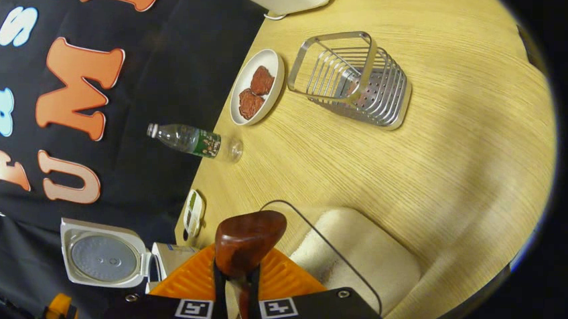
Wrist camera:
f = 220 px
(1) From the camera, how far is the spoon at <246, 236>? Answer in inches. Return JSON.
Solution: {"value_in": 3.3}
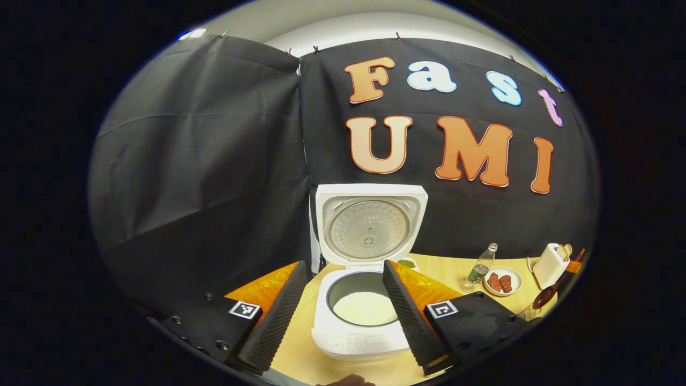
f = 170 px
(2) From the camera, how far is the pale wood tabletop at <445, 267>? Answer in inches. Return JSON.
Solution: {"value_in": 21.8}
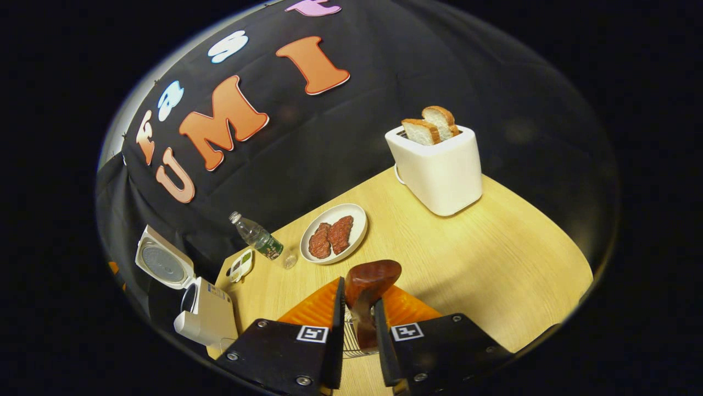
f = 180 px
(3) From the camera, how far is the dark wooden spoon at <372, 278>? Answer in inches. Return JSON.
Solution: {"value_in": 3.7}
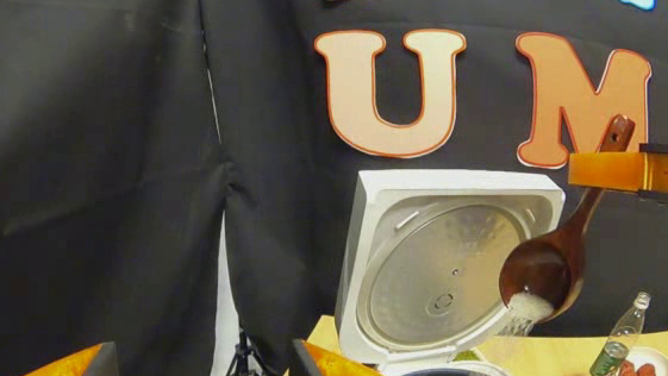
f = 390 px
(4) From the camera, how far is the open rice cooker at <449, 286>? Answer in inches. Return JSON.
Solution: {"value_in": 15.6}
